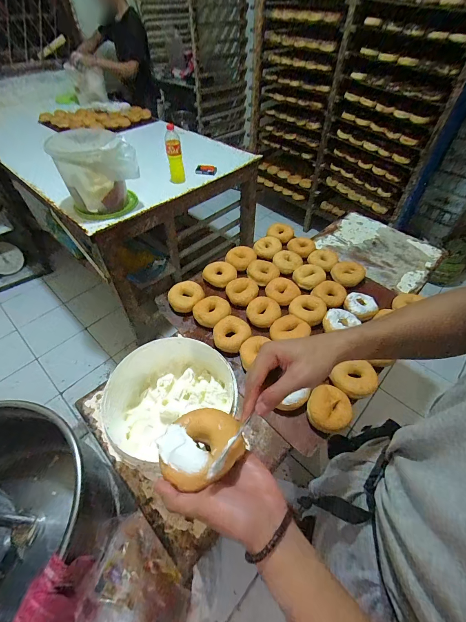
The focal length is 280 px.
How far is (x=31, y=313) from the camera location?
2130 millimetres

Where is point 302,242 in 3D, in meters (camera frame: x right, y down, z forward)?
(0.248, -0.244, 0.988)

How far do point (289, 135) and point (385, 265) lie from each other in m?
1.778

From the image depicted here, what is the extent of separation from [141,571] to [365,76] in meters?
2.593

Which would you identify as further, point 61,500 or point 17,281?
point 17,281

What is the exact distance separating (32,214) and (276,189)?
208.4cm

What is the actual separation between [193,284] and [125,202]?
0.603 metres

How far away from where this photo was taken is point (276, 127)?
2.281m

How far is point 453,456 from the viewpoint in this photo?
0.846 ft

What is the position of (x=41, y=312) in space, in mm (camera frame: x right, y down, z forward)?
(-1497, 11, 2158)

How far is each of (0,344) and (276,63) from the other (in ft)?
9.468

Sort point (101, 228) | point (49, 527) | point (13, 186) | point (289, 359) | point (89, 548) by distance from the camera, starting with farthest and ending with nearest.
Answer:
point (13, 186)
point (101, 228)
point (49, 527)
point (89, 548)
point (289, 359)

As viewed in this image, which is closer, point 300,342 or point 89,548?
point 300,342

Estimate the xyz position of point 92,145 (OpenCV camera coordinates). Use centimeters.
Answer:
(-58.1, -68.4, 114.3)

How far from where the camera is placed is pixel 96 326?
1781mm

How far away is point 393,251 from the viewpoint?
102.0 centimetres

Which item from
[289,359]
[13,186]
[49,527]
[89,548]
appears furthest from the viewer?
[13,186]

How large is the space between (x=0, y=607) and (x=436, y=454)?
1.114m

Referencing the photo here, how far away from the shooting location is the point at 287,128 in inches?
88.85

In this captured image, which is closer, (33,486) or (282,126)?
(33,486)

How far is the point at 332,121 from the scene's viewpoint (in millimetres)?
1975

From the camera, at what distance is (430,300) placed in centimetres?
38.4

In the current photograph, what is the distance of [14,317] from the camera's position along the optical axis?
2.068 meters
